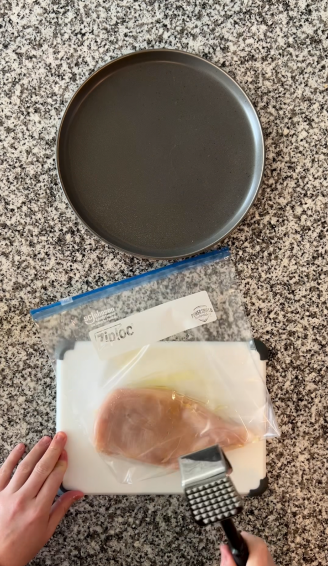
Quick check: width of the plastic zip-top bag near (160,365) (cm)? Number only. 32.0
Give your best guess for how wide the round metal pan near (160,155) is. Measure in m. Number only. 0.268
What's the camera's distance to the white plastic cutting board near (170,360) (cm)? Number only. 70.2
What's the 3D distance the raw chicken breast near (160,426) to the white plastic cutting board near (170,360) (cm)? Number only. 8.3
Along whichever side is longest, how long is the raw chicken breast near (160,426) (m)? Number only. 0.190
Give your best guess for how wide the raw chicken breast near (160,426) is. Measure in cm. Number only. 9.3
